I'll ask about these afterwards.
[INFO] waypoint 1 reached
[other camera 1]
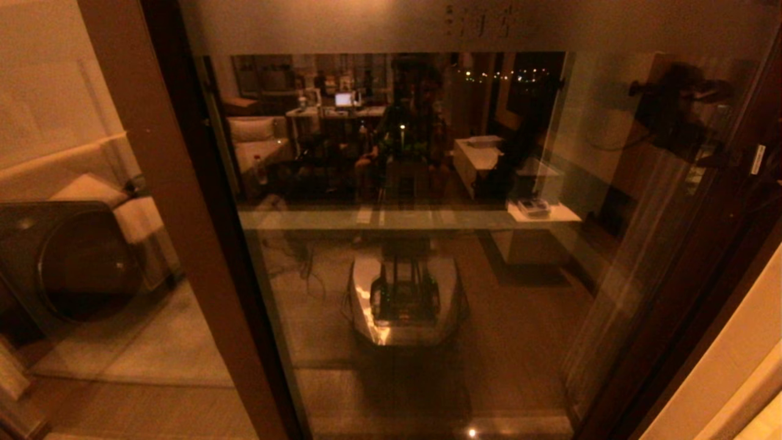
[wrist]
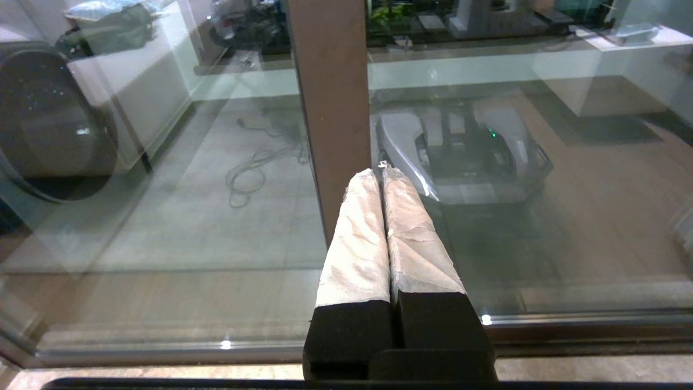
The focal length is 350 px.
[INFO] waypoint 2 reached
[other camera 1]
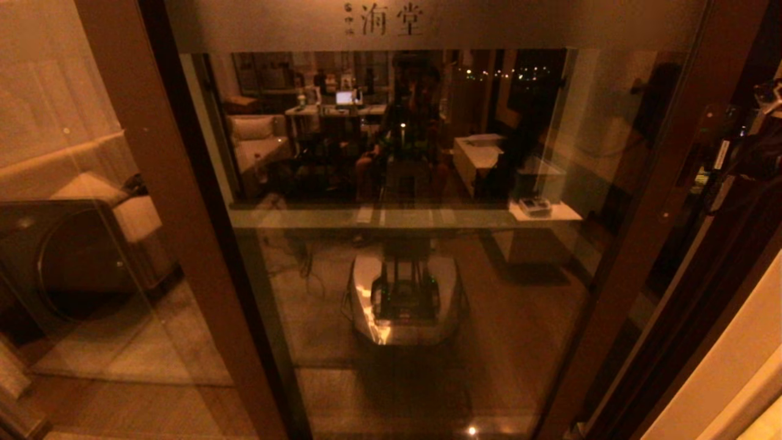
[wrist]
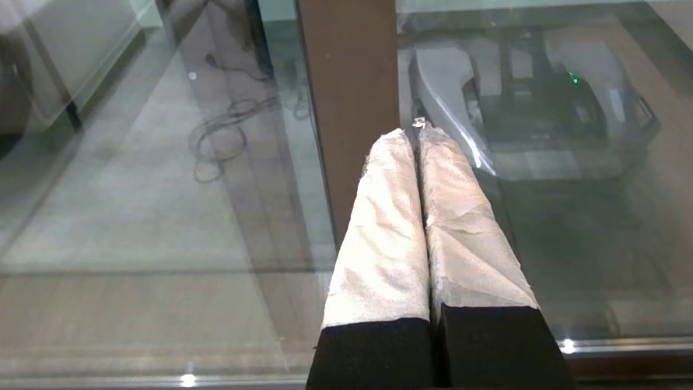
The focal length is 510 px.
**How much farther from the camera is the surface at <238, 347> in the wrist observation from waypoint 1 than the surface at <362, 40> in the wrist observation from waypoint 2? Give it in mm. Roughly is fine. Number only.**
569

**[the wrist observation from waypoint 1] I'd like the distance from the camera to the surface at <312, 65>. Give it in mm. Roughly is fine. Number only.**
362

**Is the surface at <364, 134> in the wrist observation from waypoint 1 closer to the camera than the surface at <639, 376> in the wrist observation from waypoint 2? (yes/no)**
yes

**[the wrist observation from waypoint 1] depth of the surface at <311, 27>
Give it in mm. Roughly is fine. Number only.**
334

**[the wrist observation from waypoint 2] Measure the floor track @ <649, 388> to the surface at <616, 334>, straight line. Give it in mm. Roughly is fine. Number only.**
147

